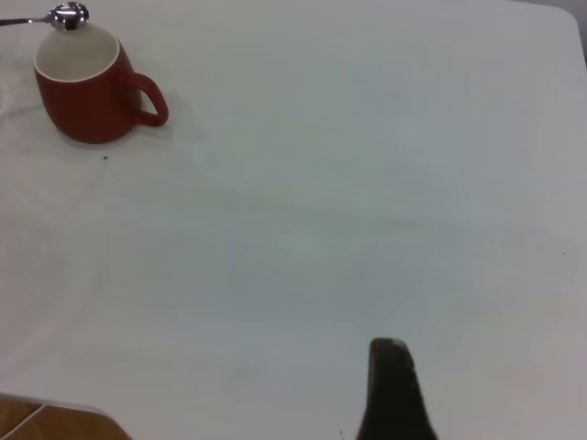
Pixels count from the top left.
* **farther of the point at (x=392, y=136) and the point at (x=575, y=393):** the point at (x=392, y=136)
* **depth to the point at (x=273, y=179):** 56.8 cm
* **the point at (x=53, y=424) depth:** 44.5 cm
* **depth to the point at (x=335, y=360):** 47.2 cm
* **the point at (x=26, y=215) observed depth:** 54.1 cm
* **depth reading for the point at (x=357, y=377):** 46.5 cm
